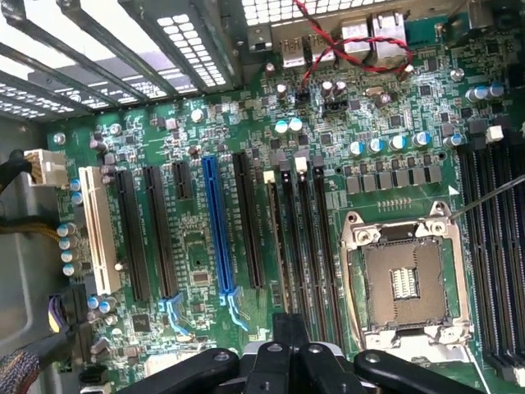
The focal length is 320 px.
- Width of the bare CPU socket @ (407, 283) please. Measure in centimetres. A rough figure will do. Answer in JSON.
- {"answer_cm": 5}
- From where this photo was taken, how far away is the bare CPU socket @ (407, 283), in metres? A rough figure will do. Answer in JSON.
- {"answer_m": 0.21}
